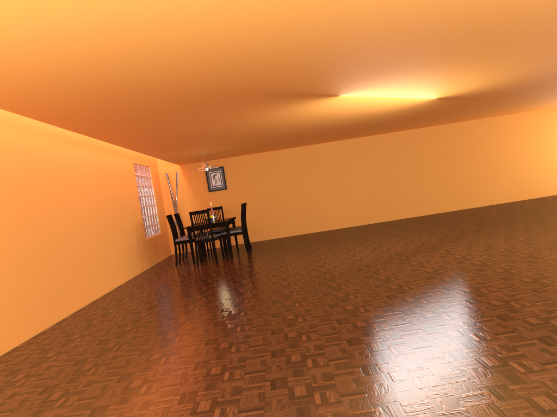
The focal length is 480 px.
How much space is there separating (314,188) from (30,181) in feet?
19.4

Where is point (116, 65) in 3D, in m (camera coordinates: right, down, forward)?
(-0.91, -0.80, 2.72)

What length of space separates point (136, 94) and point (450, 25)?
2134mm

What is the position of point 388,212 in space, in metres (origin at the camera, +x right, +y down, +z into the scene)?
(2.16, 0.07, 9.52)

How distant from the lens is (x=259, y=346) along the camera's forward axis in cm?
281

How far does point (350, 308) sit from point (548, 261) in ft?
5.75

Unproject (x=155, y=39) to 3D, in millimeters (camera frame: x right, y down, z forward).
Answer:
(-612, -841, 2395)

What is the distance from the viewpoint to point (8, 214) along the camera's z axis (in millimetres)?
3921

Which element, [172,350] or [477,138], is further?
[477,138]

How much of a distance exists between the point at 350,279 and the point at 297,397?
7.77 feet

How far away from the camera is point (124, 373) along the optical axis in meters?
2.70

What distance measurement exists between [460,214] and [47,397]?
769cm

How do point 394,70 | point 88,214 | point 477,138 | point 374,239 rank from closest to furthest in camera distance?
point 394,70
point 88,214
point 374,239
point 477,138

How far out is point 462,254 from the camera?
4.70 m

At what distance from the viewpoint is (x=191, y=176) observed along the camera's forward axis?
9451 mm

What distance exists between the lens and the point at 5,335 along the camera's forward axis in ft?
11.9

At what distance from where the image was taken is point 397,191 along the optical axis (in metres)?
9.51

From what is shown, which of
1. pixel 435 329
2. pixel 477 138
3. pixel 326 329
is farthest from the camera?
pixel 477 138

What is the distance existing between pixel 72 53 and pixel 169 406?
69.5 inches

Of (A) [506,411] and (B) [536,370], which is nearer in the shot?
(A) [506,411]

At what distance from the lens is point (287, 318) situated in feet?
10.9

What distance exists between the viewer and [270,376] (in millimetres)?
2314

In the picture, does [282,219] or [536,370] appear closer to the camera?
[536,370]
